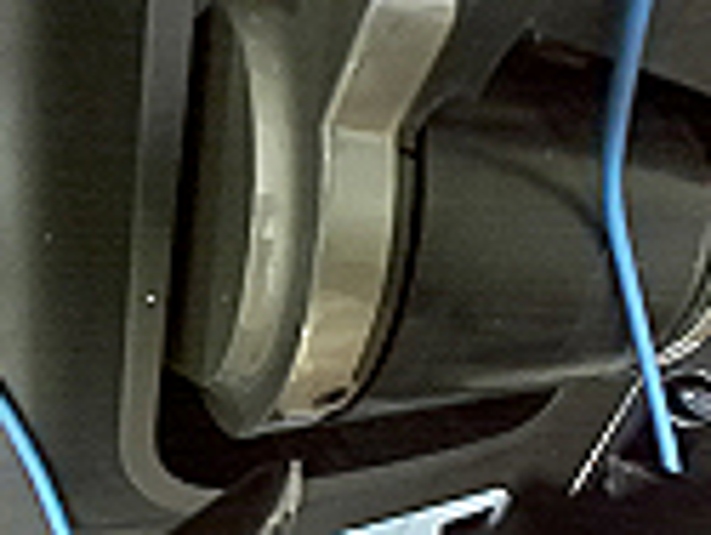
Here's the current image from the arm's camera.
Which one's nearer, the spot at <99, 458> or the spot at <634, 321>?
the spot at <634, 321>

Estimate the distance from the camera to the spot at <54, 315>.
15.4 centimeters

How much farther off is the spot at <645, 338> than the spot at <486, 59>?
5.4 centimeters

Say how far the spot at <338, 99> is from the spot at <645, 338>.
11.6 centimeters

